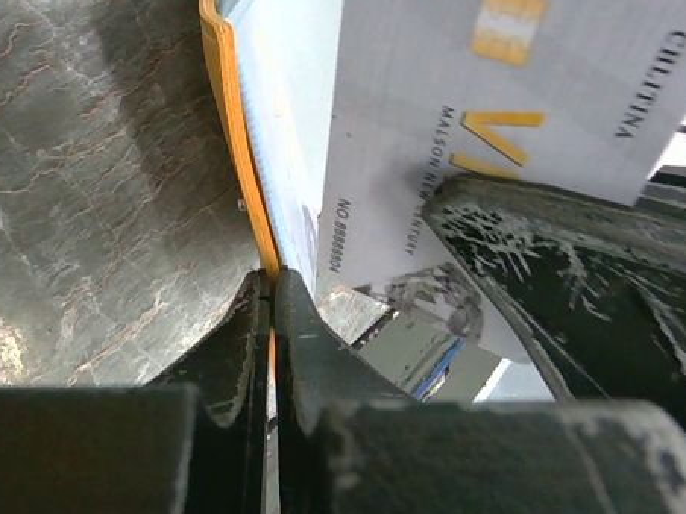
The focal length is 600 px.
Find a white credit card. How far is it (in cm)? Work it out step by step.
Location: (492, 61)
Endpoints: (333, 111), (643, 186)
Span in the image = sqrt((643 - 333)**2 + (186 - 111)**2) = 319 px
Real span ~ 5.5 cm
Depth = focal length * real span / span in the image = 600 * 5.5 / 319 = 10.3 cm
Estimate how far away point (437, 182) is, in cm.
11.4
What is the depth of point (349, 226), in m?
0.135
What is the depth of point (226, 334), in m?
0.101
